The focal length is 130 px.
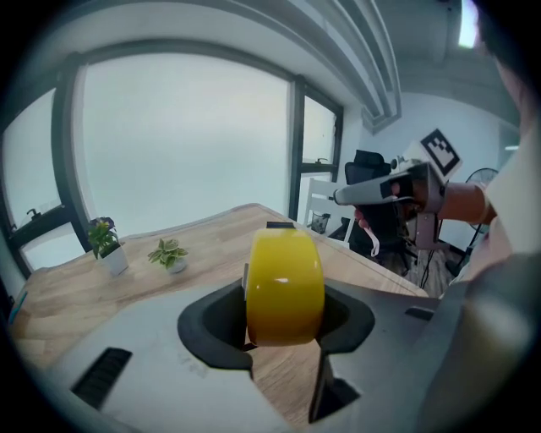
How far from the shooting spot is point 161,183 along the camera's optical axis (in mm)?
616

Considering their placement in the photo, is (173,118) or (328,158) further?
(328,158)

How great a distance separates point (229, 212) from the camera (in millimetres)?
575

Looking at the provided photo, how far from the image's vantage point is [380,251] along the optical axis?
0.874 m

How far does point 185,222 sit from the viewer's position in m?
0.798

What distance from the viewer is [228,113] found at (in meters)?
0.703

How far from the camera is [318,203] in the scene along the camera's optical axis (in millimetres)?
911

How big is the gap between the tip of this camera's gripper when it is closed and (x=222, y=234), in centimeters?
35.0

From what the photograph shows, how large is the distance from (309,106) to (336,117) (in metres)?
0.610

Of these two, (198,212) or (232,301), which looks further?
(198,212)

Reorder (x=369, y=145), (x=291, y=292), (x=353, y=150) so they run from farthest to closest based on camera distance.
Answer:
(x=369, y=145), (x=353, y=150), (x=291, y=292)

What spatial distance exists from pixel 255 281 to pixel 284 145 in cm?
123.7

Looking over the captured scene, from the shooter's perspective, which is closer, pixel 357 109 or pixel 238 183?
pixel 238 183

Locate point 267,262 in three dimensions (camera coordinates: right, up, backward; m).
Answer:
(-0.003, -0.027, -0.071)

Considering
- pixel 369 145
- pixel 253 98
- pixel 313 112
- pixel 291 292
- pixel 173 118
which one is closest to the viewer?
pixel 291 292

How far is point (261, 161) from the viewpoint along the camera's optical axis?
3.306 feet

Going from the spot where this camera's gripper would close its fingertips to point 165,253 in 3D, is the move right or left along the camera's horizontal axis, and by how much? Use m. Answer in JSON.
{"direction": "left", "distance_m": 0.239}

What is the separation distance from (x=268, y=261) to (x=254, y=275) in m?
0.011

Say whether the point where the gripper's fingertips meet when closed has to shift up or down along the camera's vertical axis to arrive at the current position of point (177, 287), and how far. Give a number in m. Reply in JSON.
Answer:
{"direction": "down", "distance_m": 0.103}

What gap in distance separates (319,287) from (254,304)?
0.038 metres

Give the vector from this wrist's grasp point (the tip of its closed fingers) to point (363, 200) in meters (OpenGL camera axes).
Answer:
(0.109, 0.074, -0.032)

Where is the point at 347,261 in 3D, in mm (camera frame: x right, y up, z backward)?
(200, -123, -304)

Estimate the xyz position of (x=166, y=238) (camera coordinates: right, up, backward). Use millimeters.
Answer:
(-375, -78, -372)

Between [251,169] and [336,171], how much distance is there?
135.3 centimetres

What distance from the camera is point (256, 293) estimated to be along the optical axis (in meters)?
0.063

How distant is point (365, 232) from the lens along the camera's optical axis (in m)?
1.001

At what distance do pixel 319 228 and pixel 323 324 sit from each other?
5.630 ft
